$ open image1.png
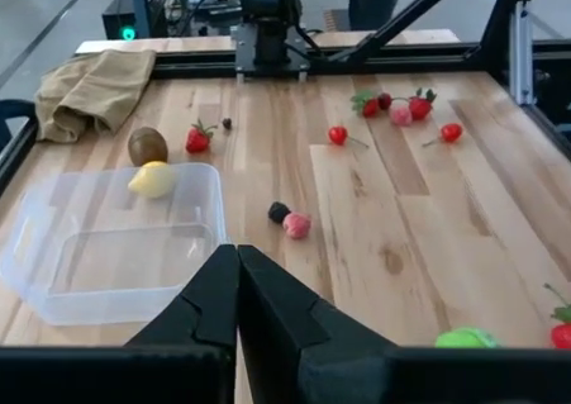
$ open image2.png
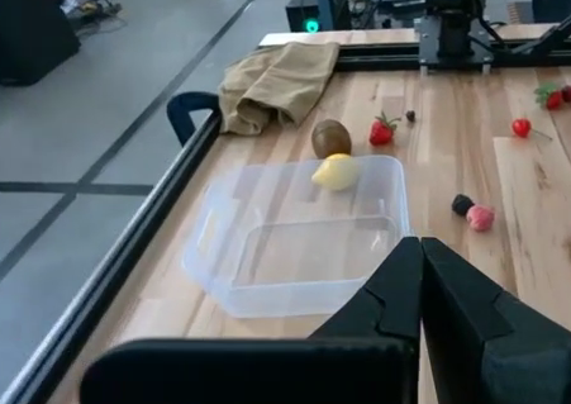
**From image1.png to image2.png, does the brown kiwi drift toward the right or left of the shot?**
right

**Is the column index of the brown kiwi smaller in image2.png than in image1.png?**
no

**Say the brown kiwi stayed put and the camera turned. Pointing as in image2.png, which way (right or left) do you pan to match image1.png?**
right

